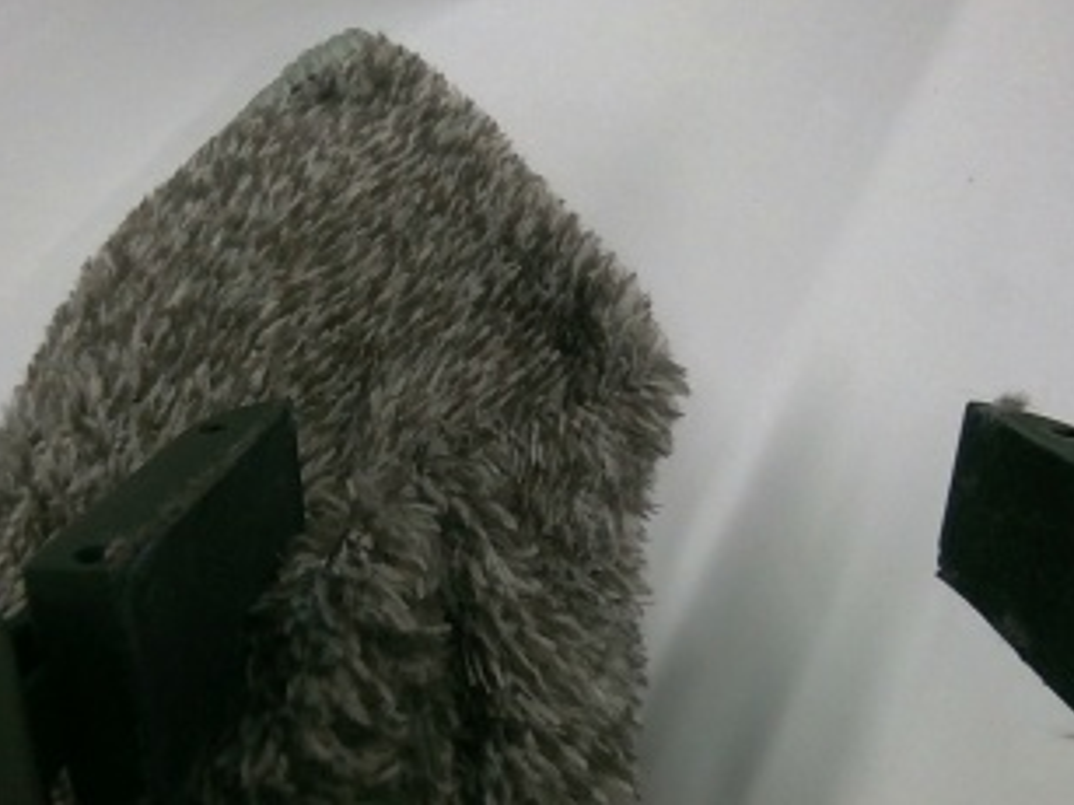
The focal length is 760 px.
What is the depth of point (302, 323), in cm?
12.1
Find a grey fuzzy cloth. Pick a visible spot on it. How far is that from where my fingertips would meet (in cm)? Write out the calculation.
Where the fingertips would meet: pixel (621, 435), depth: about 11.4 cm
Grey fuzzy cloth: pixel (351, 271), depth: about 12.9 cm
Ahead = object depth - fingertip depth = 12.9 - 11.4 = 1.5 cm
Right of the fingertips: about -4.4 cm
Down from the fingertips: about -2.7 cm
Total distance = sqrt(ahead^2 + right^2 + down^2) = sqrt(1.5^2 + (-4.4)^2 + (-2.7)^2) = 5.4 cm
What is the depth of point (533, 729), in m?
0.089
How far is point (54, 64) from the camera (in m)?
0.157
